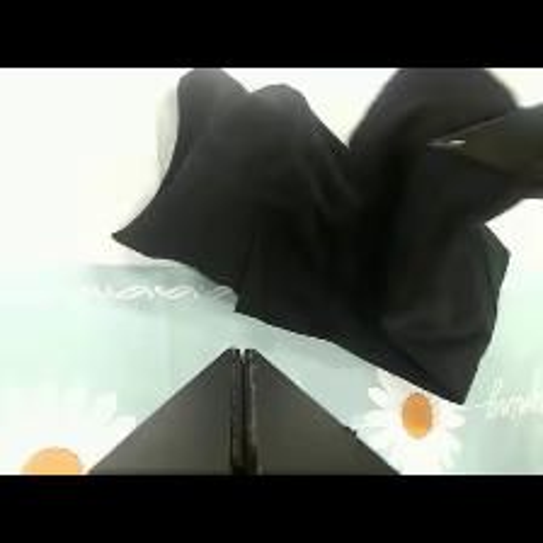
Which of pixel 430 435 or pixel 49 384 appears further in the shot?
pixel 430 435

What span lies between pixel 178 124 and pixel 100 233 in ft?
0.348

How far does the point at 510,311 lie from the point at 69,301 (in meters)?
0.456

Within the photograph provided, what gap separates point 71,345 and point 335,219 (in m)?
0.232

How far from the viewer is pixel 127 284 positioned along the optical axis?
39.4cm

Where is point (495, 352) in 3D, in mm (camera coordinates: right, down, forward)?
(246, 72, 589)

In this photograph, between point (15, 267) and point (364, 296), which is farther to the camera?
point (364, 296)

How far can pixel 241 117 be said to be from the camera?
44.6 centimetres

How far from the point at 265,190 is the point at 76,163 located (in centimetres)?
14.4

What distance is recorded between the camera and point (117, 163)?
0.403 m

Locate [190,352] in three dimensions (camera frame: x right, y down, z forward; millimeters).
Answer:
(-44, 50, 411)

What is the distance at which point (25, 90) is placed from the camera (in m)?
0.376

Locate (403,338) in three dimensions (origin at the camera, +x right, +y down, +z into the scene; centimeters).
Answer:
(12.9, 4.9, 49.8)

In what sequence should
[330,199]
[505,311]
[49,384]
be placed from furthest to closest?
1. [505,311]
2. [330,199]
3. [49,384]

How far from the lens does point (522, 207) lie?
650mm

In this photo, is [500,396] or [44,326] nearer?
[44,326]

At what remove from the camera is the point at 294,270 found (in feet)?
1.529

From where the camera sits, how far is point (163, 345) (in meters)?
0.401

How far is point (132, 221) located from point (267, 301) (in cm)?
12.0

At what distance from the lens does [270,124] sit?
454 millimetres

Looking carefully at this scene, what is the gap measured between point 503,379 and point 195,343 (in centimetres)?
34.7

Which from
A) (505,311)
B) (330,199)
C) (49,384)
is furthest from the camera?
(505,311)

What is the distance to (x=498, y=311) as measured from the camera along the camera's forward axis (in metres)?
0.601
